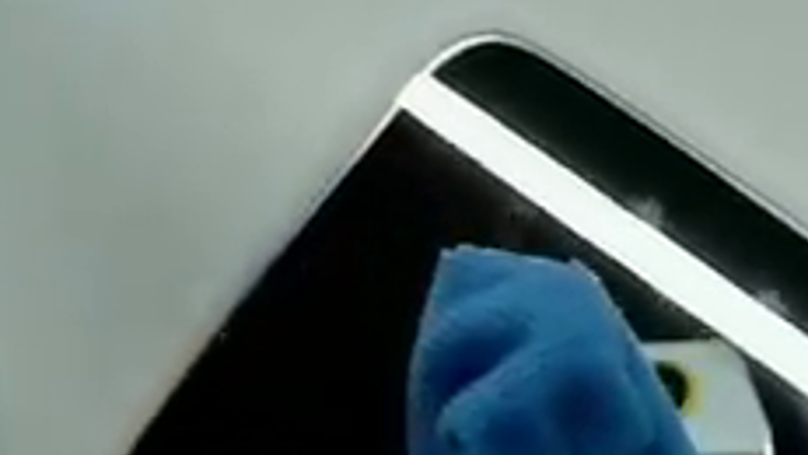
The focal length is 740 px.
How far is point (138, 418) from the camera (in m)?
0.159
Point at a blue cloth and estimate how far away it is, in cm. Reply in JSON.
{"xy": [540, 425], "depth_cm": 10.1}
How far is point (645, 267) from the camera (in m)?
0.140
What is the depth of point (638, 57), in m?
0.157
